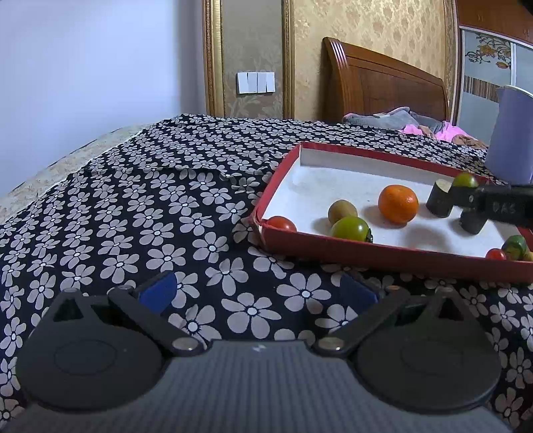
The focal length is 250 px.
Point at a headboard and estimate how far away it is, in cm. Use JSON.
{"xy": [365, 82], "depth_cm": 115.5}
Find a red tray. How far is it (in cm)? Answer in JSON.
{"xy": [319, 247], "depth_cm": 17.8}
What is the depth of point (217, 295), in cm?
15.9
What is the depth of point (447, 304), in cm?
7.0
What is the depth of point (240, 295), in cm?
16.3
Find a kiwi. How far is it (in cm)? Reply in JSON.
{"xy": [341, 209], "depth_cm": 21.5}
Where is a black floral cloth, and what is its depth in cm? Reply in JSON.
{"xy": [169, 199], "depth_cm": 28.5}
